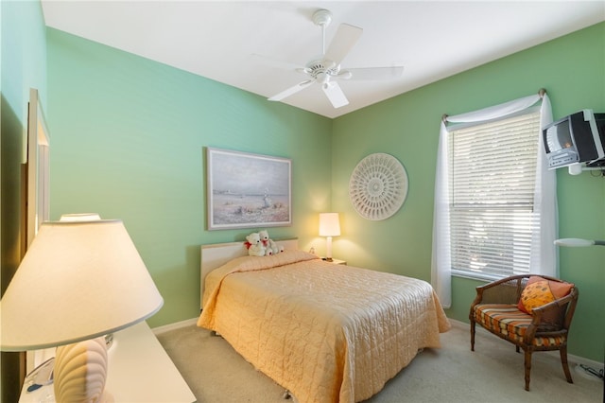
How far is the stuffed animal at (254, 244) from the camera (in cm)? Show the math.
Edges: (256, 232), (256, 256)
Physical size ≈ 29.1 cm
Size in the image = 256 - 232 = 24 px
Focal length ≈ 270 px
Depth = focal length · physical size / size in the image = 270 · 29.1 / 24 = 327.4 cm
